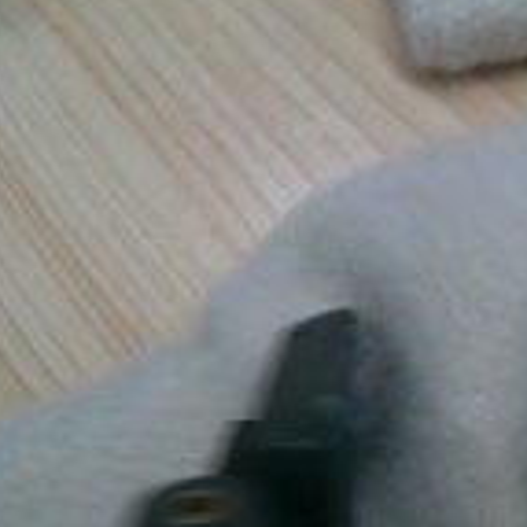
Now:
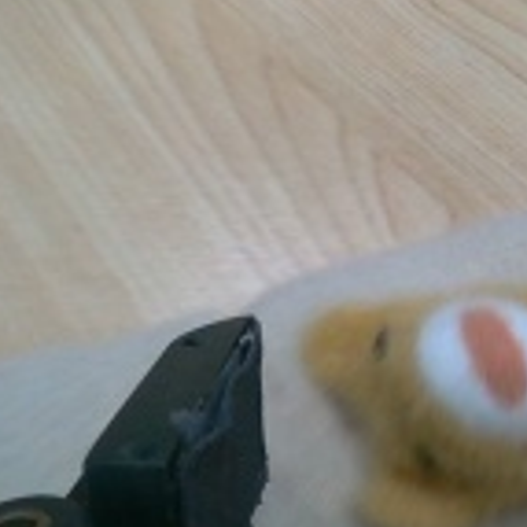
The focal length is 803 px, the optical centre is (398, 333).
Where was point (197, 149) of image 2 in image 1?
out of view
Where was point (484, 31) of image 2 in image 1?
out of view
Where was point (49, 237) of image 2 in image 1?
out of view
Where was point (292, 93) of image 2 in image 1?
out of view
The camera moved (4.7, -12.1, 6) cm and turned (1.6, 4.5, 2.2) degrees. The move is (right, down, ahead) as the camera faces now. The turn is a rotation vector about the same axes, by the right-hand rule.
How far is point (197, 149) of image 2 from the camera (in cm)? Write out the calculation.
Same point in image 1: out of view, so can't triangulate
Depth by eye ≈ 17.2 cm
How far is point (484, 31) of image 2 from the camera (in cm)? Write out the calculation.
Same point in image 1: out of view, so can't triangulate
Depth by eye ≈ 18.5 cm
